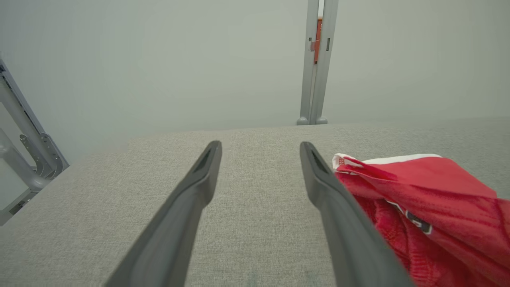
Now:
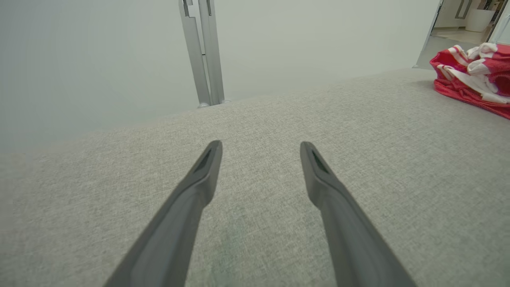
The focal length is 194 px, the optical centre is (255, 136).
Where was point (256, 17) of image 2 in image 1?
[366, 52]
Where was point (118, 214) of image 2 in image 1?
[295, 180]
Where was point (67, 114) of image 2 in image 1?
[209, 110]
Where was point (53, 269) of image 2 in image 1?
[271, 197]
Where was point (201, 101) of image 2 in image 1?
[301, 115]
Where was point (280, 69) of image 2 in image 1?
[379, 98]
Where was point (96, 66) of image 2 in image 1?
[236, 81]
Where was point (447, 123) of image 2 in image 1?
out of view
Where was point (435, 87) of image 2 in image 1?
out of view
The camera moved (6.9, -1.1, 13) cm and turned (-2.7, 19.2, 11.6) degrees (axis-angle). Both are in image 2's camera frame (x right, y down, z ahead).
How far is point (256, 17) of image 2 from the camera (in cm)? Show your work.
In image 1: (366, 52)
Lens distortion: small
Without the rotation = (366, 52) rotated by (2.7, -19.2, -11.6) degrees = (276, 38)
Disparity in y = 38 - 17 = 21 px
Pixels from centre = 38 - 136 = -98 px
Depth = (focal length * move down - pixels from centre * move ahead) / disparity = (194 * (-1.1) - (-98) * 13) / 21 = (-213.4 - (-1274)) / 21 = 1060.6 / 21 = 50.5 cm
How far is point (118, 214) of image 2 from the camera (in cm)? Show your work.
In image 1: (295, 180)
Lens distortion: small
Without the rotation = (295, 180) rotated by (2.7, -19.2, -11.6) degrees = (237, 168)
Disparity in x = 237 - 118 = 119 px
Pixels from centre = 237 - 255 = -18 px
Depth = (focal length * move right - pixels from centre * move ahead) / disparity = (194 * 6.9 - (-18) * 13) / 119 = (1338.6 - (-234)) / 119 = 1572.6 / 119 = 13.2 cm
